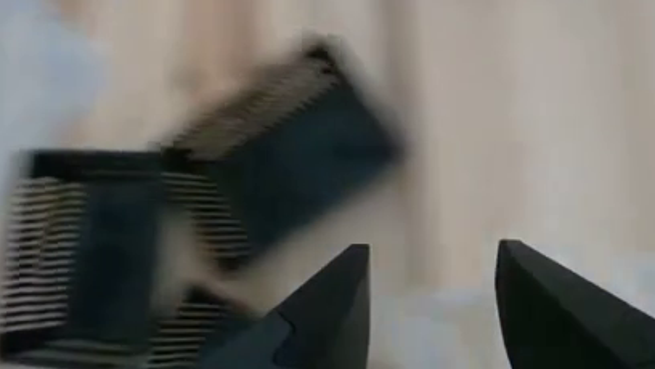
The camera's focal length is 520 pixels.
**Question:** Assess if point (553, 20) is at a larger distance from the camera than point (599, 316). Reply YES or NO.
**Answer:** YES.

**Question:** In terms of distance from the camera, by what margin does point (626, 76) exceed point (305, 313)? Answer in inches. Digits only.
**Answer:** 9.8

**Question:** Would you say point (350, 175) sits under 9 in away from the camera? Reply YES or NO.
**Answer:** NO.

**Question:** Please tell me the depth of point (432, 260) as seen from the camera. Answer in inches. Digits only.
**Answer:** 13.3

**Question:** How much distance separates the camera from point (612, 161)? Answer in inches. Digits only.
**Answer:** 12.4

